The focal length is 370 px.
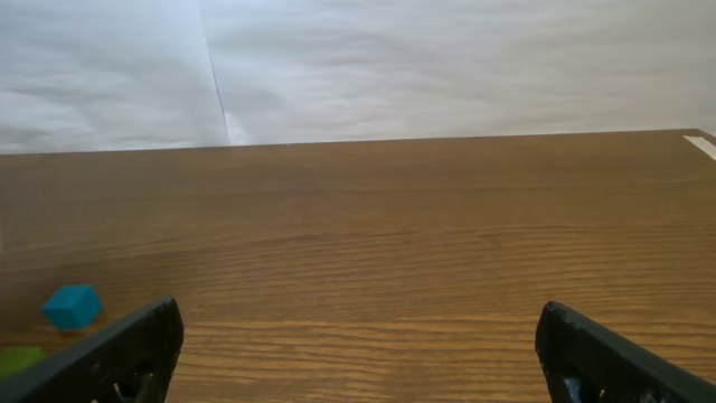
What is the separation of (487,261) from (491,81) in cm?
34.0

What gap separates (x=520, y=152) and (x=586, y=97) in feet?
0.491

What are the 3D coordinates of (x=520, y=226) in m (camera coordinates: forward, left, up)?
(0.408, -0.183, -0.023)

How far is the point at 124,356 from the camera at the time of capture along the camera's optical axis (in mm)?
75

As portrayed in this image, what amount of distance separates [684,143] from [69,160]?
1.002 metres

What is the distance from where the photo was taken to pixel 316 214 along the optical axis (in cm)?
45.1

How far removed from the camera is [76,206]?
49.3 cm

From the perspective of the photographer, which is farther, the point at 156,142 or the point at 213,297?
the point at 156,142

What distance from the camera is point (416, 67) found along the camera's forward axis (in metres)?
0.567

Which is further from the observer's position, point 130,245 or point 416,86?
point 416,86

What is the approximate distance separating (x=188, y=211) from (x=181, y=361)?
232 mm

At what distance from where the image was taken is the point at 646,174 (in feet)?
1.618

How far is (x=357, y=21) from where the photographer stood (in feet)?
1.746

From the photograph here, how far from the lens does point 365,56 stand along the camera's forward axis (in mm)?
560

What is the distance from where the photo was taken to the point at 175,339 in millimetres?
95

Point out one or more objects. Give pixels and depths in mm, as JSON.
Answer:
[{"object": "small blue cube", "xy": [73, 305], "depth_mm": 308}]

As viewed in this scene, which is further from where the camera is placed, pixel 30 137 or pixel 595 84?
pixel 30 137

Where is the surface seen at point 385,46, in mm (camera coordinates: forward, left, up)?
(551, -44, 240)
